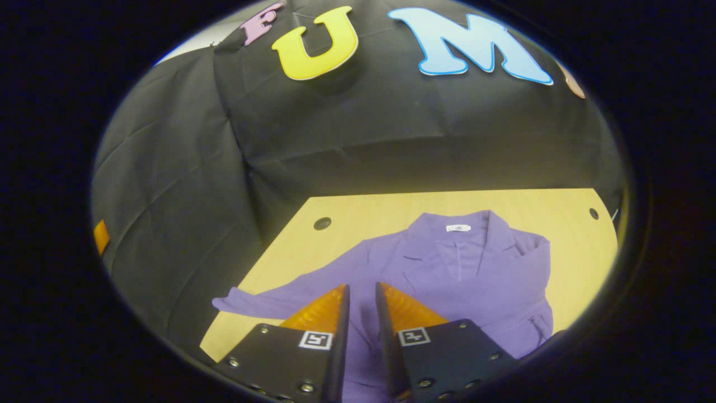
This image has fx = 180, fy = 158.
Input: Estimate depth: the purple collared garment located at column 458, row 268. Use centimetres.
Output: The camera is 27.6 centimetres from the purple collared garment located at column 458, row 268.
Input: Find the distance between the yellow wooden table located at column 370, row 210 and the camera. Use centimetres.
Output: 52.6 centimetres or so.
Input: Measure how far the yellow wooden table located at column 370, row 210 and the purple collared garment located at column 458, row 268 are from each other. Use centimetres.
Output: Close to 31.4 centimetres.
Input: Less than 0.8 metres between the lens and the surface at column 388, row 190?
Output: yes
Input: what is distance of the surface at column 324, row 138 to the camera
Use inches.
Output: Estimated at 20.4 inches.
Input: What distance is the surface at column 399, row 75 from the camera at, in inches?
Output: Around 12.8 inches.
